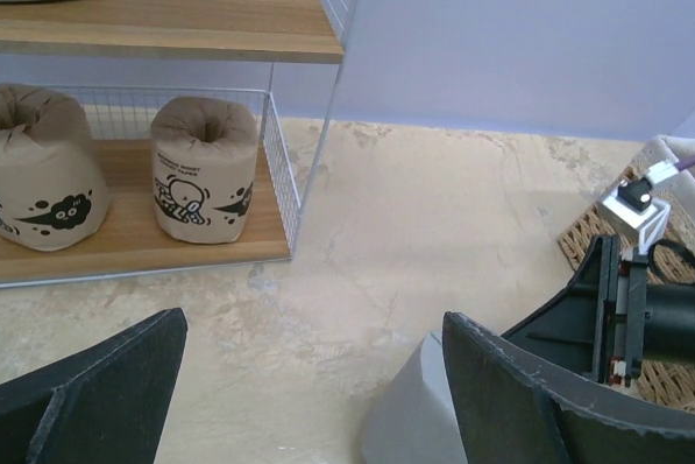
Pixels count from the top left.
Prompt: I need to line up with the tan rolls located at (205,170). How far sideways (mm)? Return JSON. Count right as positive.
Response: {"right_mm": -106}

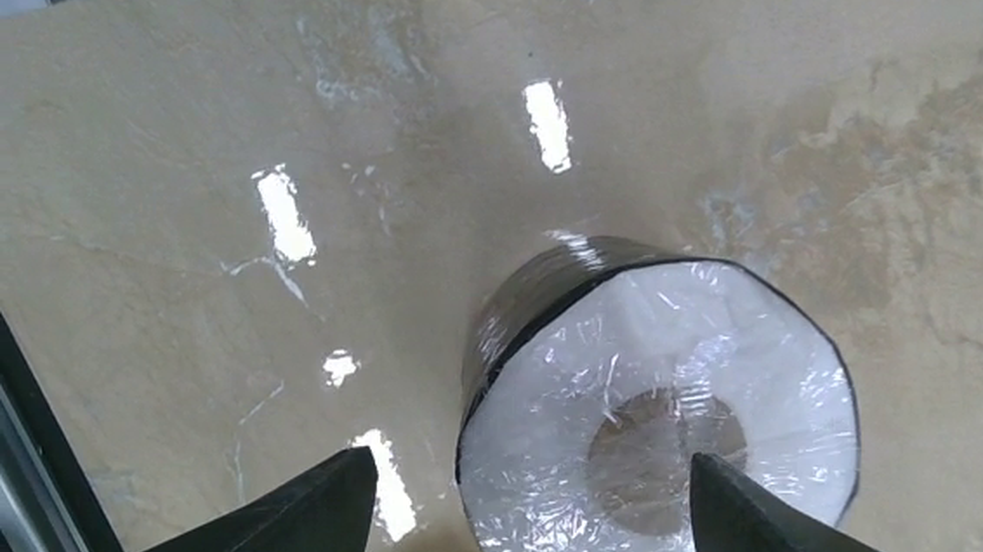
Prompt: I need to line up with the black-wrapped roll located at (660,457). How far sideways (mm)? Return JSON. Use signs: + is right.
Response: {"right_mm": 31}

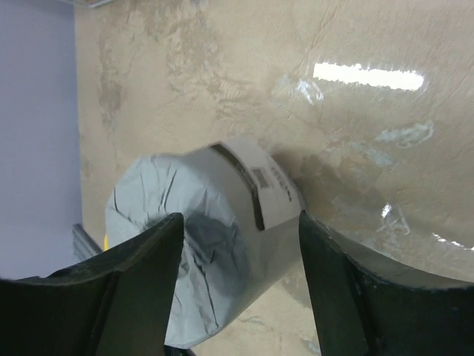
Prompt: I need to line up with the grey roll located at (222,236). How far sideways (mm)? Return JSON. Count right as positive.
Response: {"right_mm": -9}

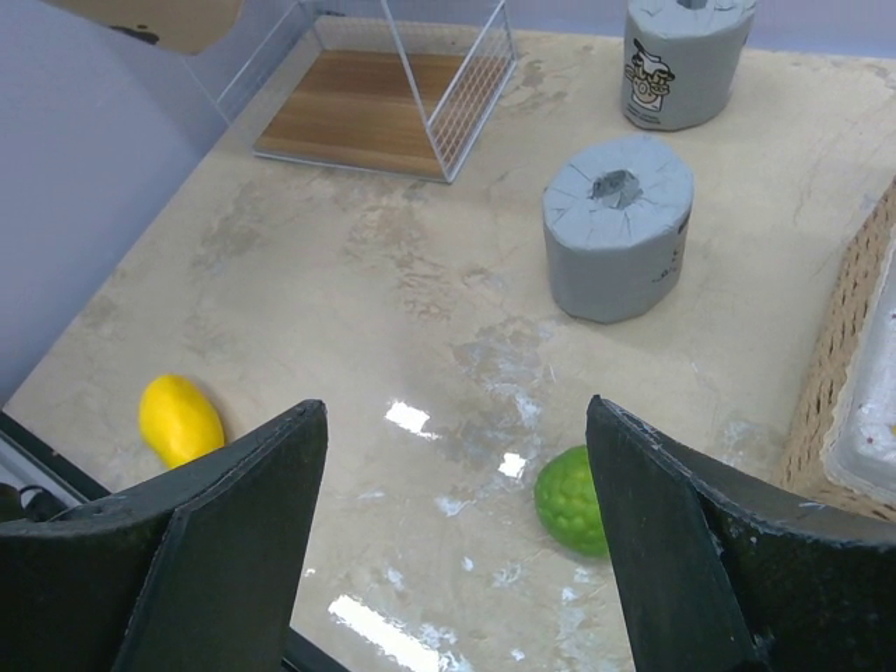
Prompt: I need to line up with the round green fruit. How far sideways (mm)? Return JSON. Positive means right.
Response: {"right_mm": 74}

